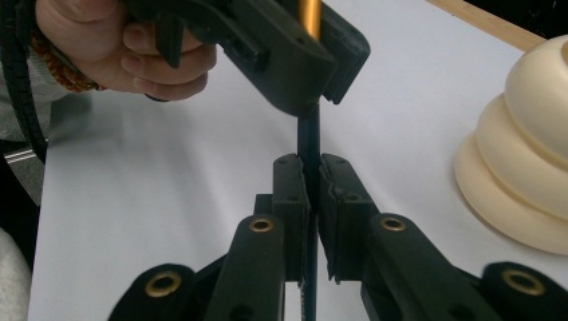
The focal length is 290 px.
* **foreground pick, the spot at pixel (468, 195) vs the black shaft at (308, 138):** The black shaft at (308, 138)
